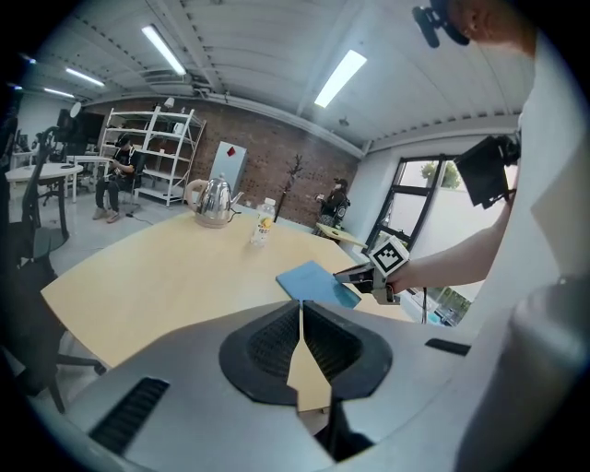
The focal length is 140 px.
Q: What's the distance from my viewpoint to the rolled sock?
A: not found
